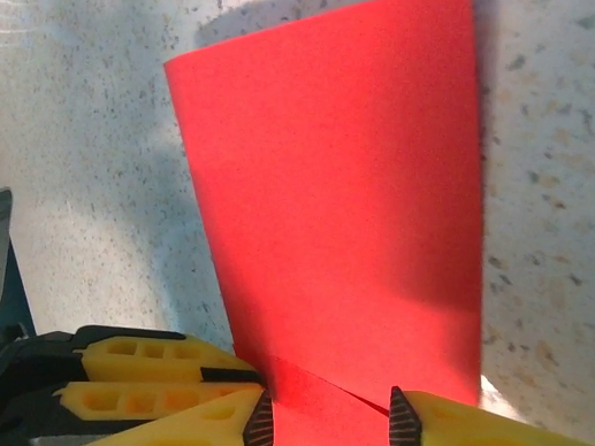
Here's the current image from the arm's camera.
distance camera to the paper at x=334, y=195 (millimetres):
112
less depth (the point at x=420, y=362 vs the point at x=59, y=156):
point at x=420, y=362
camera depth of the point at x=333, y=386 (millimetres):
131
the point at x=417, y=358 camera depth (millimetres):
104
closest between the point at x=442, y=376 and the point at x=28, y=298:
point at x=442, y=376
